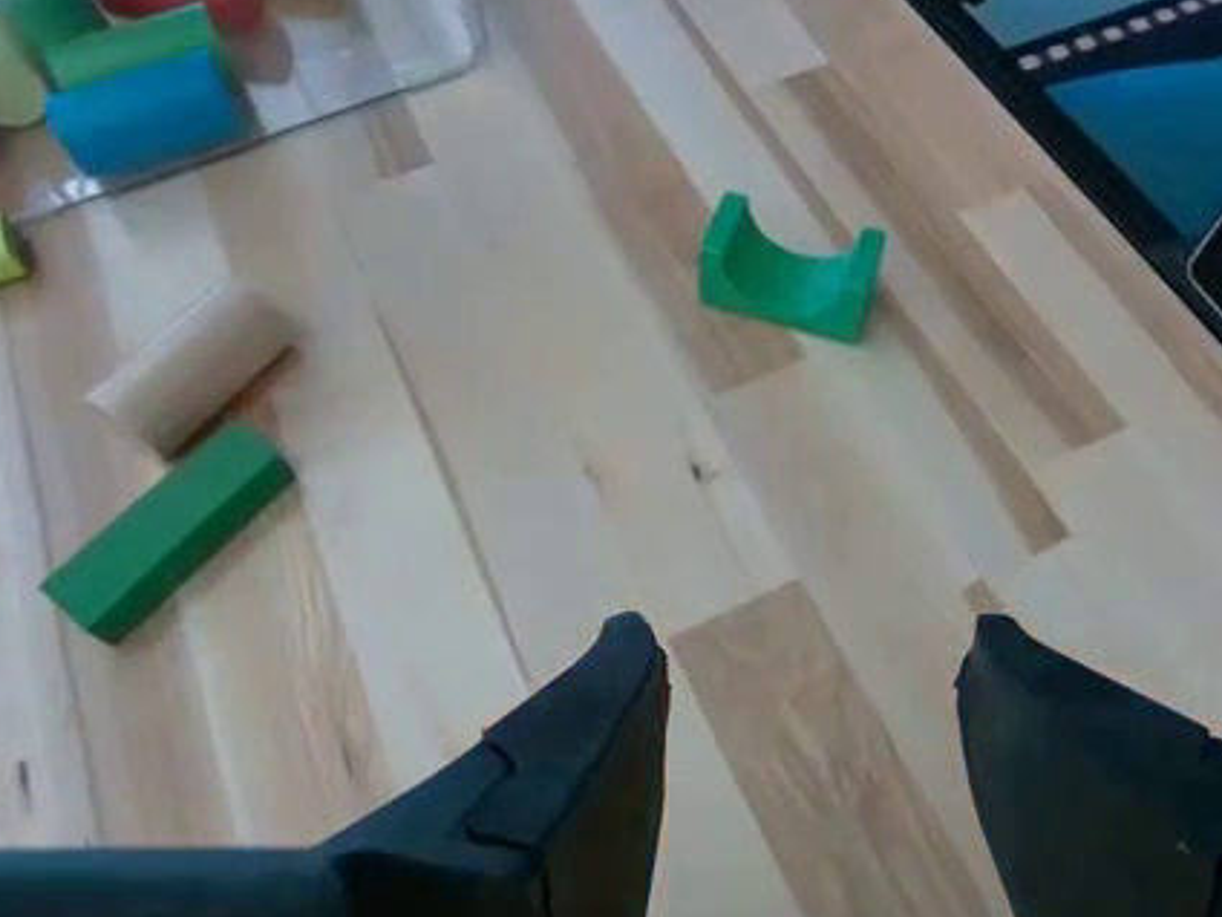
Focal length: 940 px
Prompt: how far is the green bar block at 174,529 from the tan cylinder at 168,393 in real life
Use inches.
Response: That's roughly 1.8 inches.

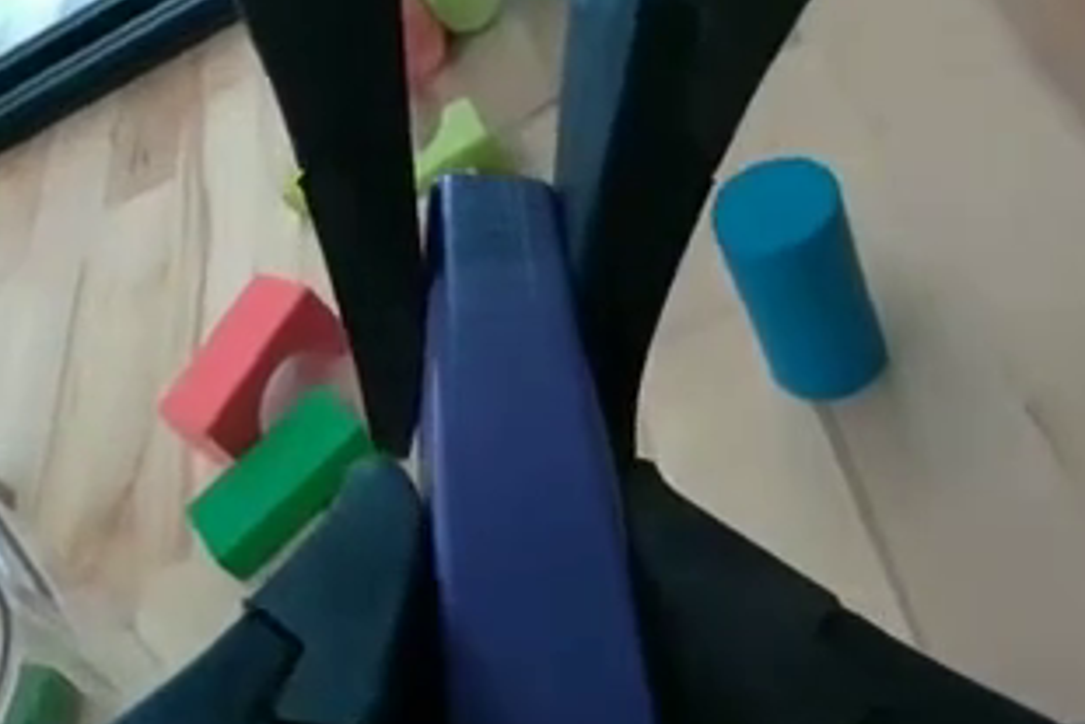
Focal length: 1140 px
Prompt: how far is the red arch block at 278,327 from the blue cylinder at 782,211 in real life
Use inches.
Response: That's roughly 6.9 inches.

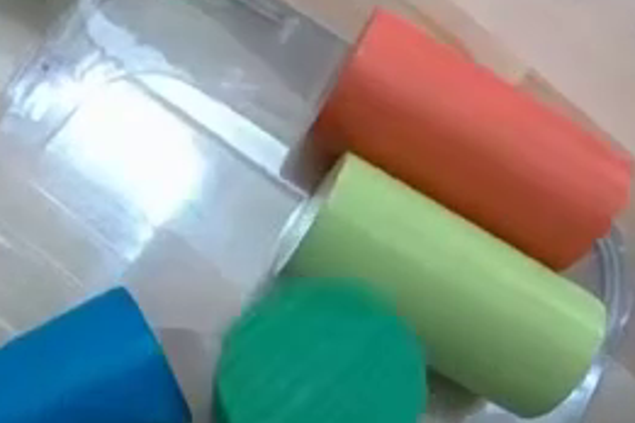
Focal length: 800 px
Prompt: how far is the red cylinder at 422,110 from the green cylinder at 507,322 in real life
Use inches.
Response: That's roughly 1.7 inches.

